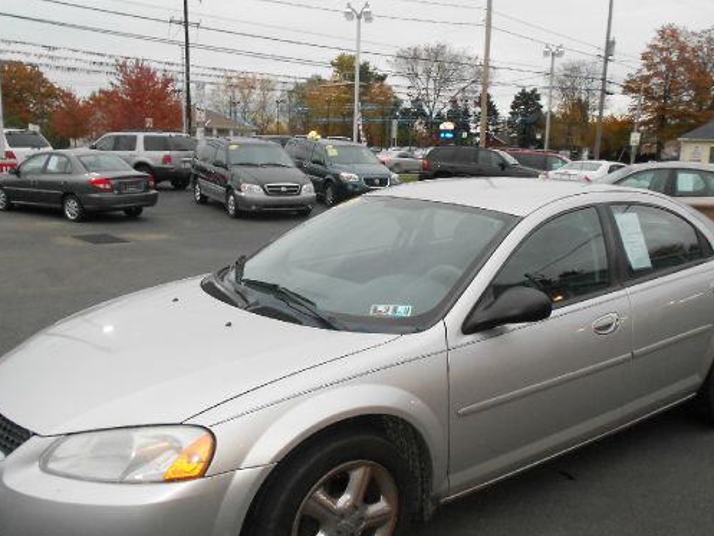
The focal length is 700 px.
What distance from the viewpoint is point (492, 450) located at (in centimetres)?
298

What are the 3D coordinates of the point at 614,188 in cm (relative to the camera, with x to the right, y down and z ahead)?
(145, -45, 390)

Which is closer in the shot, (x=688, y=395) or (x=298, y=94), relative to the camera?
(x=688, y=395)

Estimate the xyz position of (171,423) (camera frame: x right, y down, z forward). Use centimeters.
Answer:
(-61, 51, 230)

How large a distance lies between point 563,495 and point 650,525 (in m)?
0.43

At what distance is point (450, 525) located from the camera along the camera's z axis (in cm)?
317

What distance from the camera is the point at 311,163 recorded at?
19174 mm

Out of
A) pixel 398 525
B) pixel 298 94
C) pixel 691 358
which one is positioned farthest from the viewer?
pixel 298 94

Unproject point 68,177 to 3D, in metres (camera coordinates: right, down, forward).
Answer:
(-6.07, -1.90, 14.95)

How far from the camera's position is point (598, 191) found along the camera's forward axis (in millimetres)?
3740

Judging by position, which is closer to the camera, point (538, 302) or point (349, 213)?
point (538, 302)

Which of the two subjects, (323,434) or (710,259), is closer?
(323,434)

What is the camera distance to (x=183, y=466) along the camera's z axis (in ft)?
7.33

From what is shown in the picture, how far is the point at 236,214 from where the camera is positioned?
16.4 metres

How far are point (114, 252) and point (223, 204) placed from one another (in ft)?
23.6

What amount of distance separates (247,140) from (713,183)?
35.9 feet

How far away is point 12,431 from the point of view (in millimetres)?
2438

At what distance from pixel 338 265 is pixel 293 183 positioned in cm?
1288

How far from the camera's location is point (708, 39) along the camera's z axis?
2243 inches

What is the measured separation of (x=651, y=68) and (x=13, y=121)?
55.8m

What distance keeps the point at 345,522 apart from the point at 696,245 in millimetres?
2817

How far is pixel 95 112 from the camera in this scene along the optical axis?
6153 centimetres

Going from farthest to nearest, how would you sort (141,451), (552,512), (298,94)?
1. (298,94)
2. (552,512)
3. (141,451)
